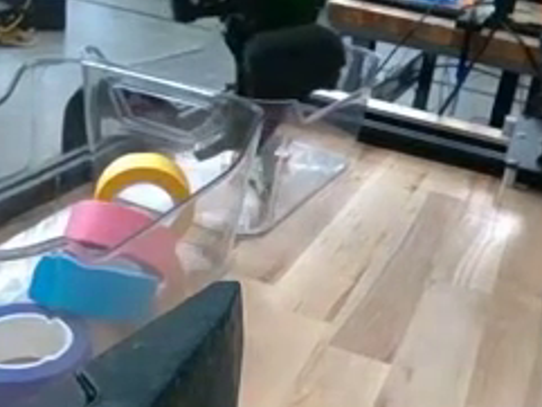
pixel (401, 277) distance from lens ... 20.0 inches
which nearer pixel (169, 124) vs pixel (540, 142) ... pixel (169, 124)
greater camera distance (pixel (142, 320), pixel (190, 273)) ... pixel (190, 273)
